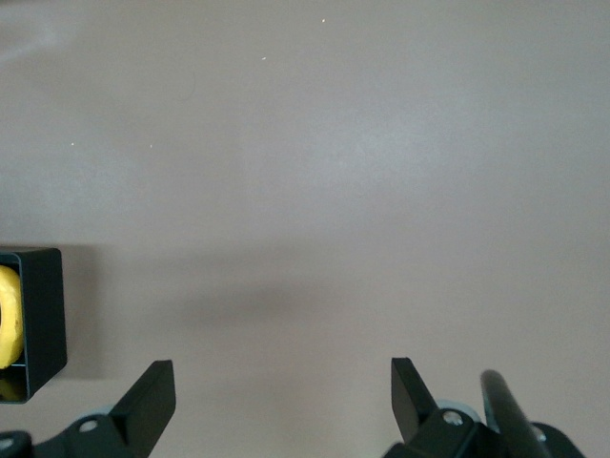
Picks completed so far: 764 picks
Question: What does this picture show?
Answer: A mostly bare, pale grey surface with dark gripper fingers along the bottom and a black box holding a curved yellow object at the left edge.

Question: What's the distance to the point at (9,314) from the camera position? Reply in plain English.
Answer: I'd say 0.56 metres.

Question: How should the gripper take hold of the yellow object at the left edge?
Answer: Gently, without squeezing hard

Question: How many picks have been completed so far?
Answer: 764 picks

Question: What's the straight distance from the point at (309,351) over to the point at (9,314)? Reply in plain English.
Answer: I'd say 0.48 metres.

